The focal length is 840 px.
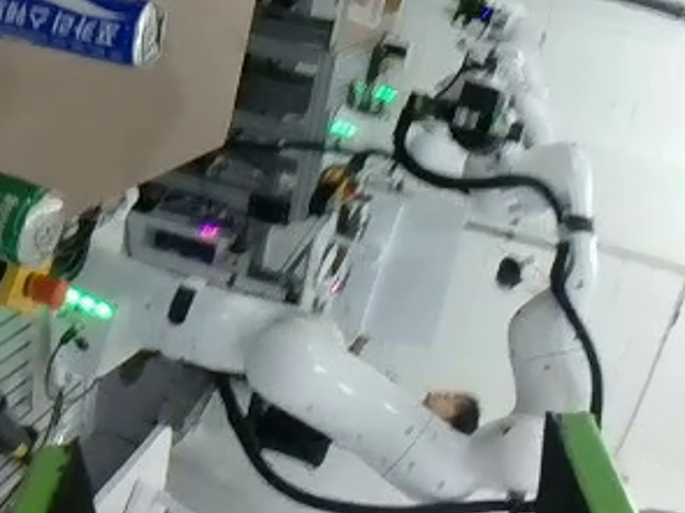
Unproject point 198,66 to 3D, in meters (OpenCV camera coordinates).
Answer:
(-0.182, -0.243, 1.046)

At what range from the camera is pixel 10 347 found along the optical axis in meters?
1.037

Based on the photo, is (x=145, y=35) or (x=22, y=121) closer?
(x=145, y=35)

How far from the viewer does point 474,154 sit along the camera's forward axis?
1120 mm

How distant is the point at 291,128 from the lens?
2815mm

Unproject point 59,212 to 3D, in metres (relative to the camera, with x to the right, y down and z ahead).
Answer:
(-0.177, -0.027, 0.508)

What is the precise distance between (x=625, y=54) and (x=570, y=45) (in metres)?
0.309

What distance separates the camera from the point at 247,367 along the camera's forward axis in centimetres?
109.7

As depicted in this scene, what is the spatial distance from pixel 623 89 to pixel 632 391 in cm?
179.1

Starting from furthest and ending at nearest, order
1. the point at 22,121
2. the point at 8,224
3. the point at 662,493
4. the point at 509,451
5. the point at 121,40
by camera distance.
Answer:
the point at 662,493, the point at 509,451, the point at 22,121, the point at 121,40, the point at 8,224

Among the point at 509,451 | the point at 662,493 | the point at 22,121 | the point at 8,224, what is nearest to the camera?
the point at 8,224

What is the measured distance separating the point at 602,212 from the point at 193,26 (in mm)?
3941

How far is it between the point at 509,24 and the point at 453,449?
578 millimetres

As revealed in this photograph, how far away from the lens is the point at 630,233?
456.4 cm

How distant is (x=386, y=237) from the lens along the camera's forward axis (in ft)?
11.367

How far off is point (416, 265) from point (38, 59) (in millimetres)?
2872

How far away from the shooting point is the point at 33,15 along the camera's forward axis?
1.832ft

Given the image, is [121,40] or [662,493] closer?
[121,40]

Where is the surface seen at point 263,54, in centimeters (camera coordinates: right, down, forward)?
(-29.4, -76.6, 312.5)

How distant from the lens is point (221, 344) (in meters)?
1.102

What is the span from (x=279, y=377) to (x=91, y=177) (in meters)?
0.374

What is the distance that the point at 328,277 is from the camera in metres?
3.281

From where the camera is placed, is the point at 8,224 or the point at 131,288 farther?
the point at 131,288
